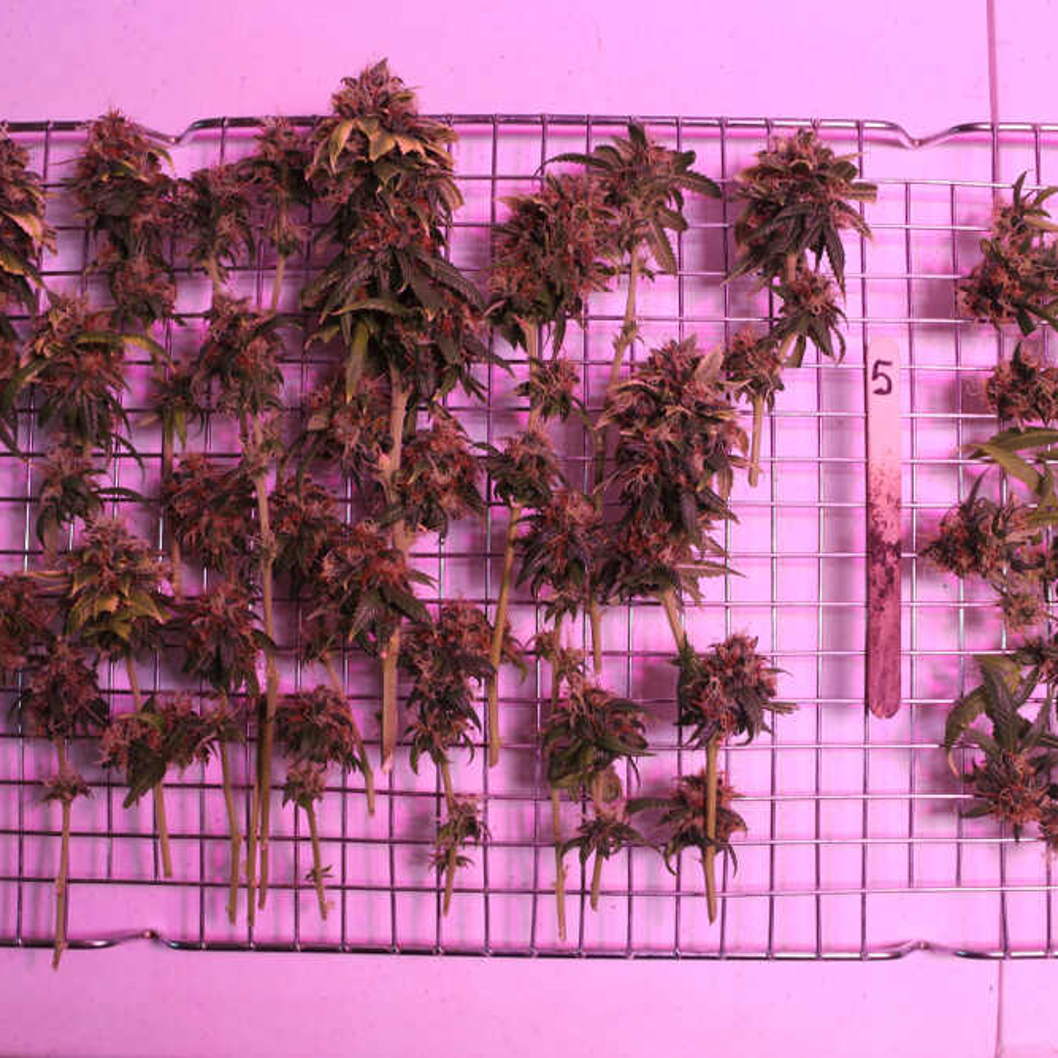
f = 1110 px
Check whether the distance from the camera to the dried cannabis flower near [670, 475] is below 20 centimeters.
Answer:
Nope
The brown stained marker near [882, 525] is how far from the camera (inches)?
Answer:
13.4 inches or so.
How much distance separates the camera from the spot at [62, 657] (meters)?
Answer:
About 0.330 meters.
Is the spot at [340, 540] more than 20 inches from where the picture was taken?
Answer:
Nope
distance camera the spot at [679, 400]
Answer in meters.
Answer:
The depth is 0.309 meters.
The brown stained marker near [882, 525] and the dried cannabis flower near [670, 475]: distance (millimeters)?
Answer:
Close to 78 millimeters.
